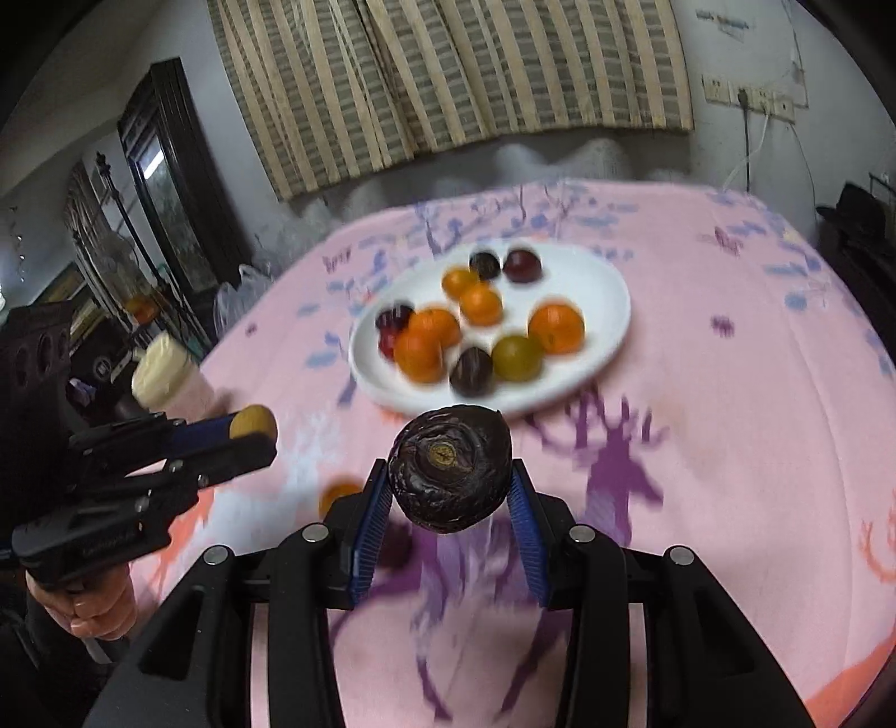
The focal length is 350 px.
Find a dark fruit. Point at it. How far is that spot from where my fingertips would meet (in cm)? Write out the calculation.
Where the fingertips would meet: pixel (453, 476), depth ≈ 12.9 cm
Dark fruit: pixel (471, 375), depth ≈ 23.3 cm
Forward = object depth - fingertip depth = 23.3 - 12.9 = 10.4 cm
Right of the fingertips ≈ 1.3 cm
Down from the fingertips ≈ -4.1 cm
Distance = sqrt(forward^2 + right^2 + down^2) = sqrt(10.4^2 + 1.3^2 + (-4.1)^2) = 11.3 cm
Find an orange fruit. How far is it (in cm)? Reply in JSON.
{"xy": [555, 325], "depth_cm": 23.4}
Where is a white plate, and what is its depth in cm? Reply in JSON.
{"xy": [580, 276], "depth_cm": 31.1}
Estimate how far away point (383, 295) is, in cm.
36.0
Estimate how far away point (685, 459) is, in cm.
17.2
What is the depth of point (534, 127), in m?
0.695
